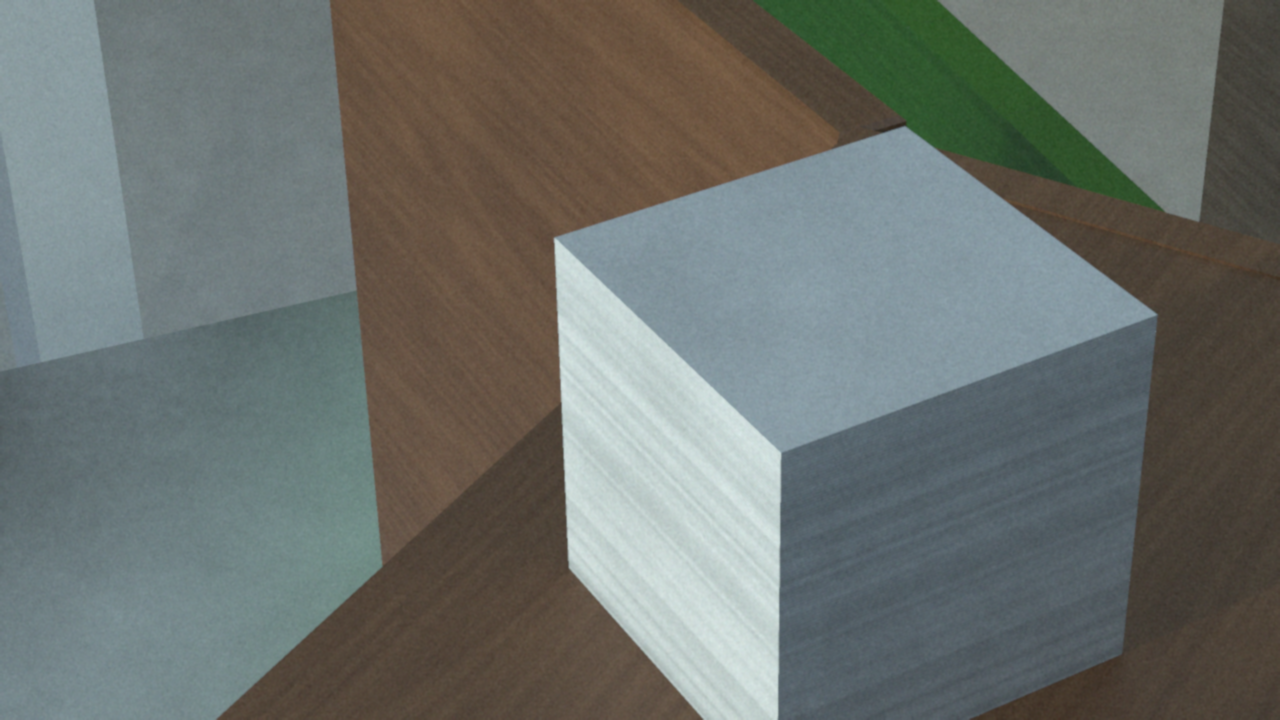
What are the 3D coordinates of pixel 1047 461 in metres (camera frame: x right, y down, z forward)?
(0.049, 0.012, 0.330)

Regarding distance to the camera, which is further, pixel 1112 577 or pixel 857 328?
pixel 1112 577

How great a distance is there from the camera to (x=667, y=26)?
1.693 feet

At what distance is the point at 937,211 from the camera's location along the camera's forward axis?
1.140 feet

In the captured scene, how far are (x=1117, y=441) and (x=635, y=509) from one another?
0.199 ft

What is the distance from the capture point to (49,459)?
3.948ft

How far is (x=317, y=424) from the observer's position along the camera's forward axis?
48.07 inches

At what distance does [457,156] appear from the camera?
63.6cm

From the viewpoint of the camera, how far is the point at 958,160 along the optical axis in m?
0.460

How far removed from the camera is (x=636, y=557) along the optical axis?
352 mm

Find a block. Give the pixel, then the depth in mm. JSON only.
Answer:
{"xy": [851, 439], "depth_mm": 311}

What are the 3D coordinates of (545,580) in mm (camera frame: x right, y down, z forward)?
(-13, 30, 372)

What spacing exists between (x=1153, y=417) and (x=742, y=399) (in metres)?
0.106

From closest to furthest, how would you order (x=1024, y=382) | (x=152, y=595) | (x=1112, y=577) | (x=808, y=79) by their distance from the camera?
(x=1024, y=382) < (x=1112, y=577) < (x=808, y=79) < (x=152, y=595)

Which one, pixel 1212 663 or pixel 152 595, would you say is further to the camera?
pixel 152 595

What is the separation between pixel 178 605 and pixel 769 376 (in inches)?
32.76

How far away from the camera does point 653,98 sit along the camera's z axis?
53.1 centimetres

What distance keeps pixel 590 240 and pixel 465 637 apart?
5.7 cm
